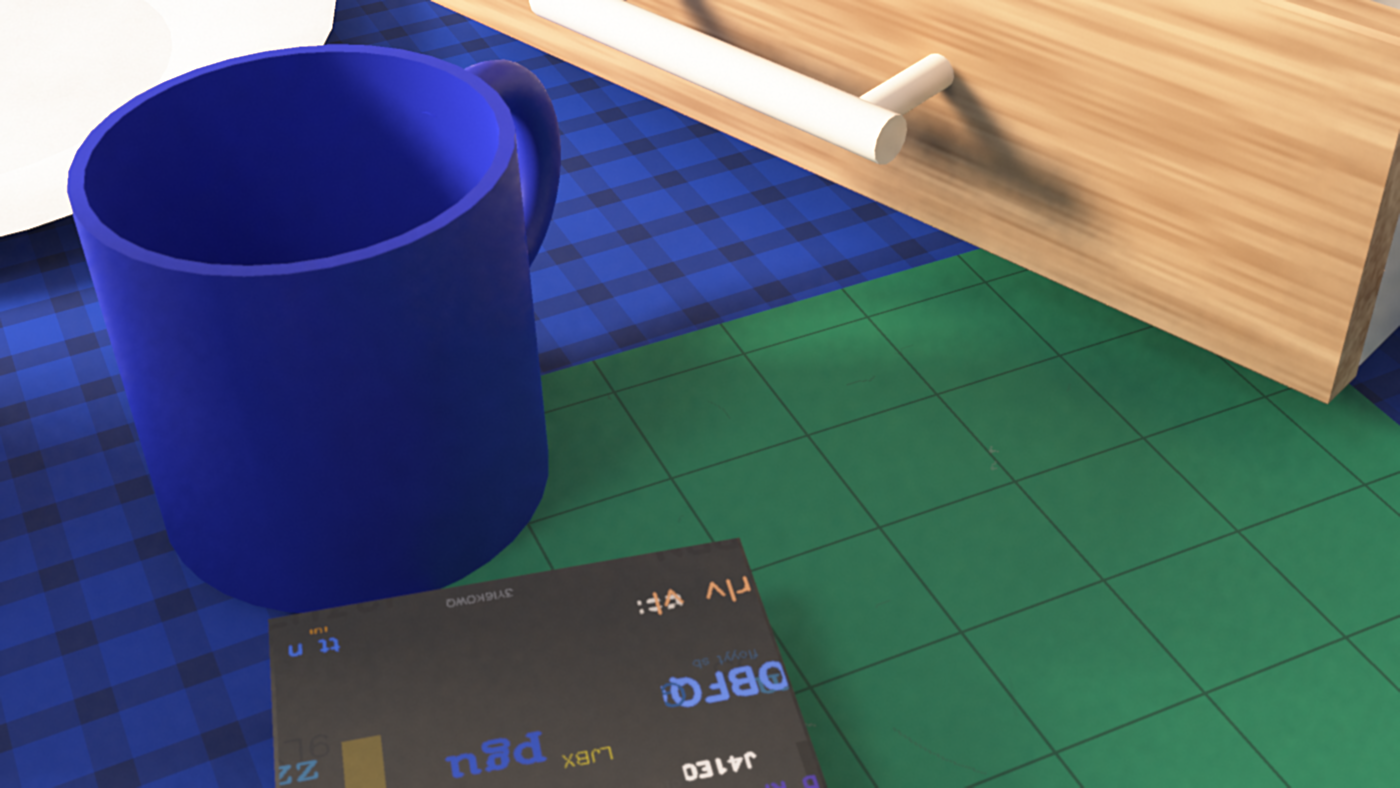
How much distance separates the camera from the point at (x=704, y=99) in inches? Tell me briefly.
=> The camera is 17.4 inches from the point at (x=704, y=99).
Which is more close to camera, the point at (x=234, y=727) or the point at (x=687, y=18)? Tell me briefly.
=> The point at (x=234, y=727) is closest.
Let me check the distance from the mug at (x=339, y=361) to the point at (x=941, y=434). Report lengths in inches. Tell me briefly.
=> ~5.4 inches
Guess how far the mug at (x=339, y=361) is from the lens. Report lengths in inches. Tell me briefly.
=> Around 12.0 inches.
How far back from the lens is the point at (x=646, y=495) in inches? Tell me briefly.
=> I'd say 14.4 inches.
How far is the point at (x=818, y=107) from where the picture was taken in inches? Tell me briefly.
=> Maybe 14.4 inches.
Next, the distance between the point at (x=818, y=107) and the point at (x=687, y=18). Report lengths in inches. Tell me briefly.
=> Approximately 3.1 inches.
